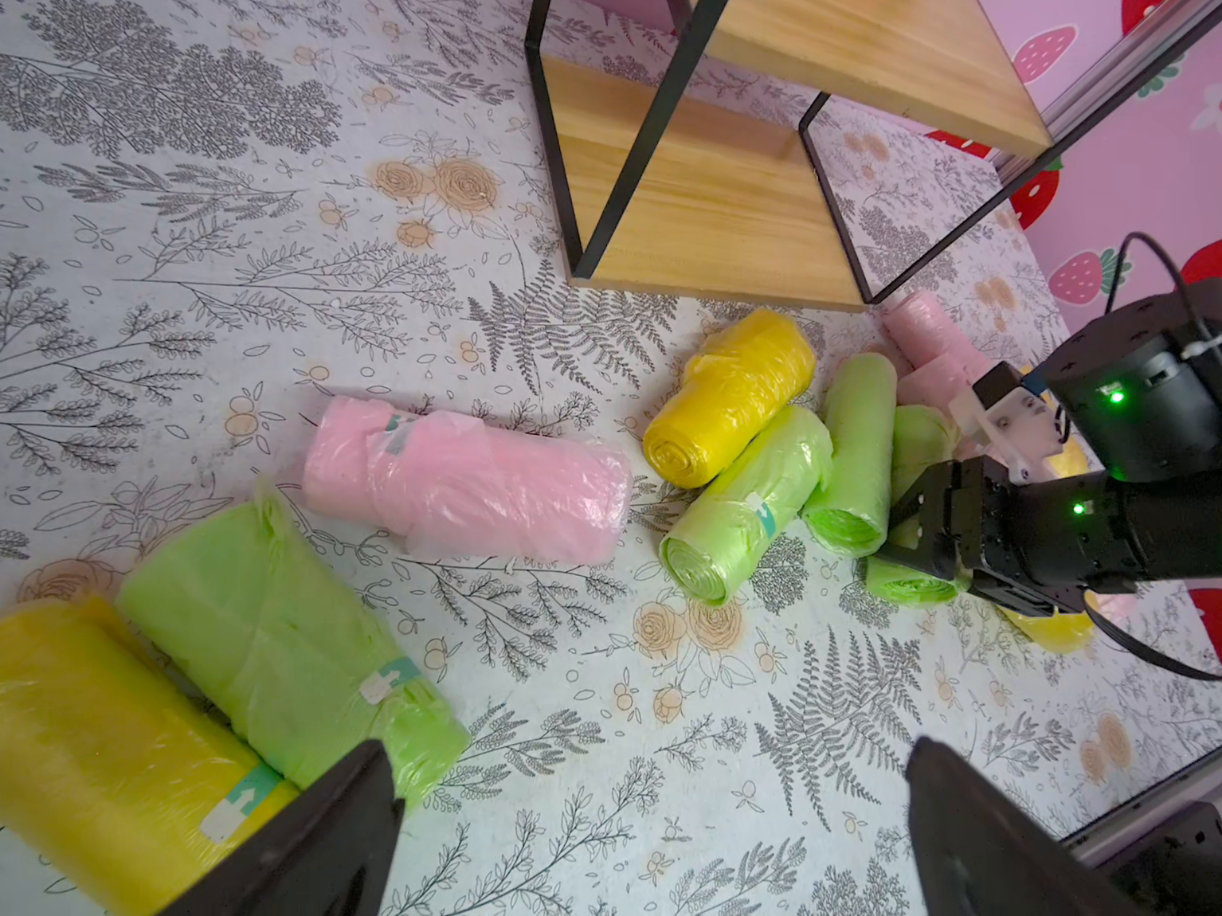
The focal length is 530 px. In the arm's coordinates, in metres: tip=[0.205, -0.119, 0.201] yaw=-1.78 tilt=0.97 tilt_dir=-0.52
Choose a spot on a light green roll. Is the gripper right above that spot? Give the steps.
Light green roll: pixel (909, 583)
Going straight down, the gripper lands at: (495, 738)
Offset right in the image ≈ 0.264 m
Offset up in the image ≈ 0.087 m
Image right, in the arm's axes = (cos(yaw), sin(yaw)) = (cos(-1.78), sin(-1.78)) = (-0.208, -0.978)
Image up, in the arm's axes = (-sin(yaw), cos(yaw)) = (0.978, -0.208)
Move = offset right * image right + offset up * image up = 0.264 * (-0.208, -0.978) + 0.087 * (0.978, -0.208) = (0.030, -0.276) m
Goal = tip + move = (0.205, -0.119) + (0.030, -0.276) = (0.235, -0.395) m
Length of the move = sqrt(0.030^2 + (-0.276)^2) = 0.278 m
Lined up (within 0.02 m)? 0.278 >= 0.02, so no
